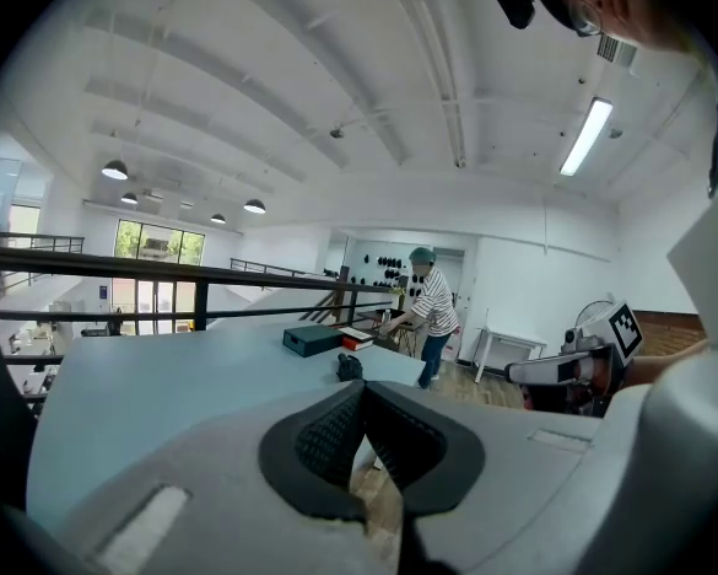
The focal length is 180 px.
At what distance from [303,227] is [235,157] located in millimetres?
2587

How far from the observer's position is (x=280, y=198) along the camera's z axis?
533.5cm

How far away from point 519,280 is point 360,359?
2981 millimetres

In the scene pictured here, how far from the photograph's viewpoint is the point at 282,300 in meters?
2.781

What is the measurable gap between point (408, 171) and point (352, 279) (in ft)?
11.848

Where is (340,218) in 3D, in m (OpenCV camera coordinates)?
(-0.425, -1.606, 4.124)

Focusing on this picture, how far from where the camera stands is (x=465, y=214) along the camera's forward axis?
110.20 inches

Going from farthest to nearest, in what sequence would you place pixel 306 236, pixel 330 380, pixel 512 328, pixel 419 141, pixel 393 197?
pixel 306 236 → pixel 393 197 → pixel 419 141 → pixel 512 328 → pixel 330 380

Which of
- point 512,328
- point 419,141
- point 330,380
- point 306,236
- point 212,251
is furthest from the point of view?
point 212,251

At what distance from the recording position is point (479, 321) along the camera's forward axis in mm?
2608

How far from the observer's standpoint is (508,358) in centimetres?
232.0

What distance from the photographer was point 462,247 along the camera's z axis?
4.339 meters

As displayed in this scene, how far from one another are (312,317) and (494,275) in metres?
3.234

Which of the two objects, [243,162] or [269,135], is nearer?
[269,135]

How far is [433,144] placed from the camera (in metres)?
2.670

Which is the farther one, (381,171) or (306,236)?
(306,236)

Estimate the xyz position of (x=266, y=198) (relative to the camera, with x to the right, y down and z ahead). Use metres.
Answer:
(-3.132, -3.045, 5.607)

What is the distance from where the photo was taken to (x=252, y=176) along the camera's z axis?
443.0 centimetres

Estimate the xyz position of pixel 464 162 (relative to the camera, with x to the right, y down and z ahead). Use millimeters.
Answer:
(1837, -2190, 2628)

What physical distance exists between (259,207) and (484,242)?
15.415 ft

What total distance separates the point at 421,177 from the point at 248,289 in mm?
5734

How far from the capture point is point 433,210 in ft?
10.144
